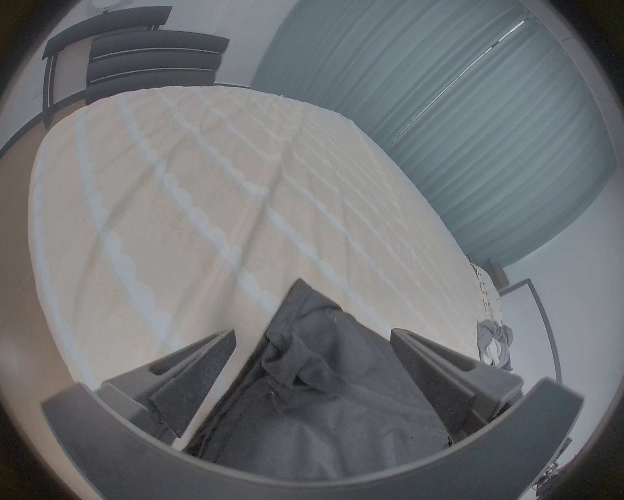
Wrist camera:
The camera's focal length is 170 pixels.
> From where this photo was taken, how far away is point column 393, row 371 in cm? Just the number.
16.6
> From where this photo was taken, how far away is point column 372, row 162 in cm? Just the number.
59.0
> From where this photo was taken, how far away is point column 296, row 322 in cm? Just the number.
14.0
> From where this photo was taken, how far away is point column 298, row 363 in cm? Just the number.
11.7
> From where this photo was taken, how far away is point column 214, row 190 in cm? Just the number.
16.4
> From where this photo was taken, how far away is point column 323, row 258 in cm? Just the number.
20.3
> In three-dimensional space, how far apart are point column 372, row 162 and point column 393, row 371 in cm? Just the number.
65.9
